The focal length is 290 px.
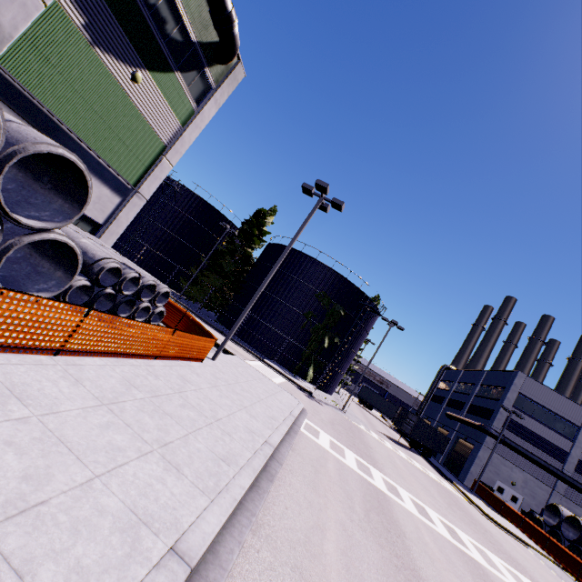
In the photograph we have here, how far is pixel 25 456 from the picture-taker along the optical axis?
3301 mm

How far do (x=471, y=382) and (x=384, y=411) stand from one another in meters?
15.0

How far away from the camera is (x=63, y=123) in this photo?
451 inches

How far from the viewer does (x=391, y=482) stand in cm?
1396

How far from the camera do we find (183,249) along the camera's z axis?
125 ft

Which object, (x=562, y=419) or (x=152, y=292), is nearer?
(x=152, y=292)

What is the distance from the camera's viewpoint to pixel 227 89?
57.8 ft

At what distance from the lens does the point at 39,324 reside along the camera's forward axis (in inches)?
196

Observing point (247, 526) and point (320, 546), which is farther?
point (320, 546)

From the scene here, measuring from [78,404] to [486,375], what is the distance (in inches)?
2007

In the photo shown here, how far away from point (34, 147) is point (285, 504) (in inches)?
363

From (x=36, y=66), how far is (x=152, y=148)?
5.62 m

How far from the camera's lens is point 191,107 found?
16.4 metres

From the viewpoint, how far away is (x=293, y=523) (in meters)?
5.80

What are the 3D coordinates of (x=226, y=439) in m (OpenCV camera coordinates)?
(-1.50, 3.47, 6.80)

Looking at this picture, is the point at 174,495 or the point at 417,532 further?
the point at 417,532

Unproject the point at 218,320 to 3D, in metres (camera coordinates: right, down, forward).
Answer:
(-9.08, 3.71, 36.53)

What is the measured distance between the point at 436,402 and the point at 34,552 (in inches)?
2458

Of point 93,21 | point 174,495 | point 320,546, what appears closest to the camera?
point 174,495

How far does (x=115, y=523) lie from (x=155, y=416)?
9.01ft

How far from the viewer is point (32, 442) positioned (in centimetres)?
353

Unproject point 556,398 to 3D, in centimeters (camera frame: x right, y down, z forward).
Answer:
(3166, 1287, 3475)

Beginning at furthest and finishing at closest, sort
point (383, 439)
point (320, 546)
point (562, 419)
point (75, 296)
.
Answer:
point (562, 419)
point (383, 439)
point (75, 296)
point (320, 546)
